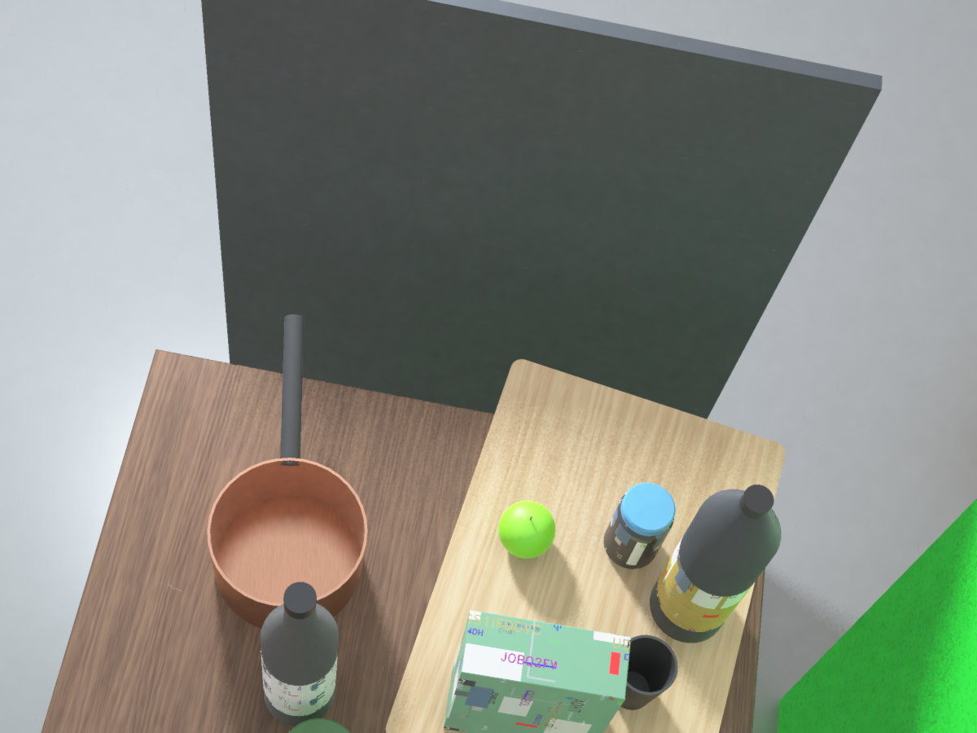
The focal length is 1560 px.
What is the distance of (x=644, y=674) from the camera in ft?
5.657

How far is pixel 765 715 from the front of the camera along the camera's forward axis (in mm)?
2638

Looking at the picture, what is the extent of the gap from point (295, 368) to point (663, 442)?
0.452m

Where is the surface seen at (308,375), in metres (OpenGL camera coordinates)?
(-0.294, -0.014, -2.557)

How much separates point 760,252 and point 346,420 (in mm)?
602

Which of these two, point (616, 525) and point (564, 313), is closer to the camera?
point (616, 525)

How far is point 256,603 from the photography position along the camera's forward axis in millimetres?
1636

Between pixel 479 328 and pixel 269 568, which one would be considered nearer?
pixel 269 568

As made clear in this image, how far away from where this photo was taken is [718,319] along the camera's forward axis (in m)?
2.210

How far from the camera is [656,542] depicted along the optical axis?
67.63 inches

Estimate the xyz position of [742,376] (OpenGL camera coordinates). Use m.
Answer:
(0.478, -0.019, -2.942)

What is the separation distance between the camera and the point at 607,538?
5.816 feet

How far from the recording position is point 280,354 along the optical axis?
2510 mm

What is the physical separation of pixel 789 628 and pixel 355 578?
124.4 cm

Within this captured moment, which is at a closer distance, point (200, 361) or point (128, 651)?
point (128, 651)

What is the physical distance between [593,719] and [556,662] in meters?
0.101

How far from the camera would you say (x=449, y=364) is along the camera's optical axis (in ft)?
8.039

